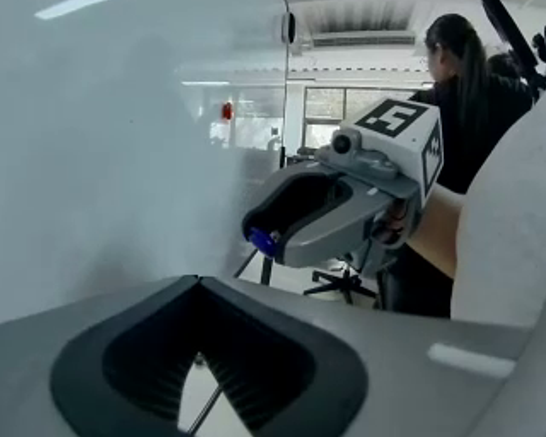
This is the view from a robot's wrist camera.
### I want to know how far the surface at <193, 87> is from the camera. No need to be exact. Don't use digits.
Twenty-nine centimetres

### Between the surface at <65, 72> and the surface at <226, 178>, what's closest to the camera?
The surface at <65, 72>

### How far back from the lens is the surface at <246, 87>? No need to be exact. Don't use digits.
Forty-nine centimetres

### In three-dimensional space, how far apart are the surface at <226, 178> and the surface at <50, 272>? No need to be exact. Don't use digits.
Thirty-five centimetres

